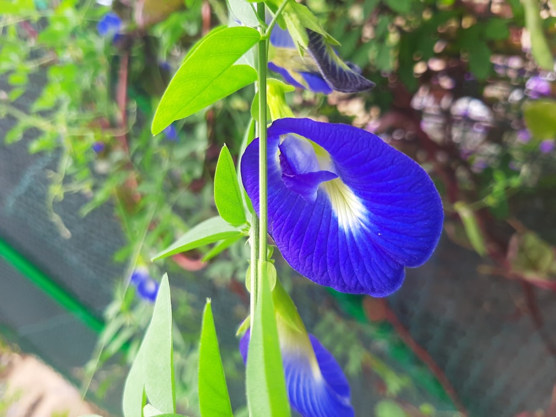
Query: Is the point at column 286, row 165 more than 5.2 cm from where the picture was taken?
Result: Yes
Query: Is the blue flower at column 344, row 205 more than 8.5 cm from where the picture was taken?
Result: Yes
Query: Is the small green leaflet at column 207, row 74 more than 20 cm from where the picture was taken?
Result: No
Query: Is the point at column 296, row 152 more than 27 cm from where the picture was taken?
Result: No
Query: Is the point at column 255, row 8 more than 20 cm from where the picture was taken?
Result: No
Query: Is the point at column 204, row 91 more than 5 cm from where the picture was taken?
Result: Yes
